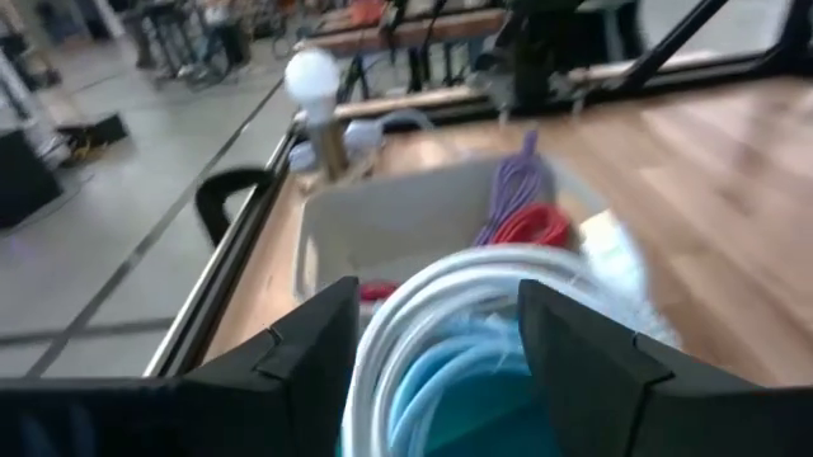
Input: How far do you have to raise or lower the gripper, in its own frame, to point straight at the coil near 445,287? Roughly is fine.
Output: 3 cm down
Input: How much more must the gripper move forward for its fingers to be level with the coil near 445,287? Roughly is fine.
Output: 6 cm
